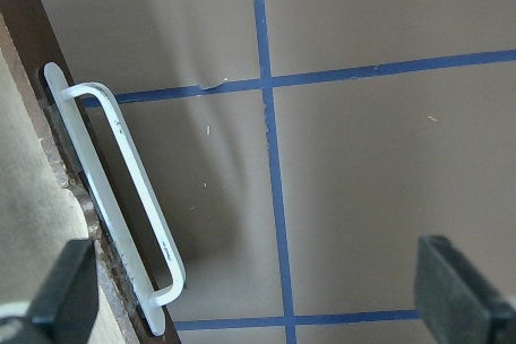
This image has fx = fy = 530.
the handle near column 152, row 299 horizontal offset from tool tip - 6.1cm left
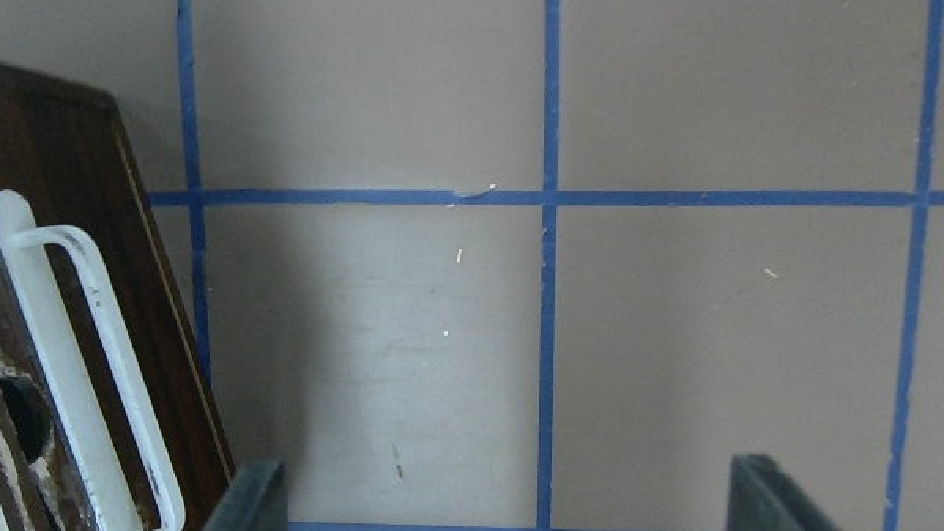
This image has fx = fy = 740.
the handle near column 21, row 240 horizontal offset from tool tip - 21.0cm left
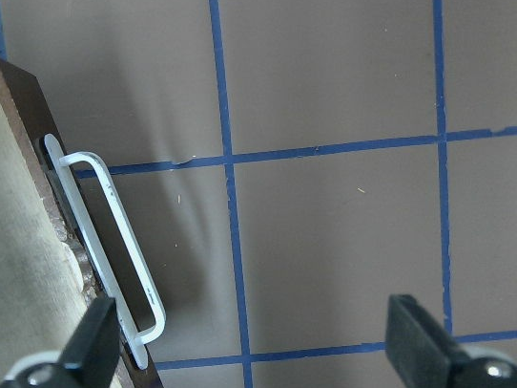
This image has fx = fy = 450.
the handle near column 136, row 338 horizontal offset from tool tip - 8.2cm left
